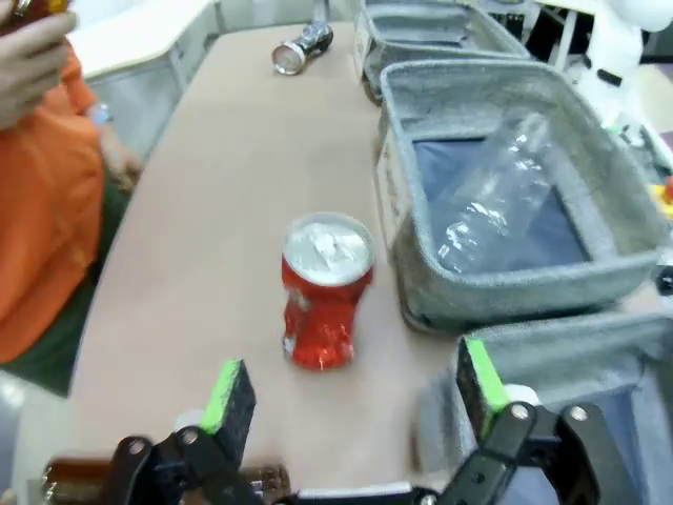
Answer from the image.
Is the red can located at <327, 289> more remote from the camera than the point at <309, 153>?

no

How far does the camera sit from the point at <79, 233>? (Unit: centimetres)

39.6 centimetres

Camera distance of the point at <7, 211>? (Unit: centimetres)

27.2 centimetres

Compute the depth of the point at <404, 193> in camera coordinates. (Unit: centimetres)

29.4 centimetres

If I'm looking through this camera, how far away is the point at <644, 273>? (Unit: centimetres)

22.4 centimetres

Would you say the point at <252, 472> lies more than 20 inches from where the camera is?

no

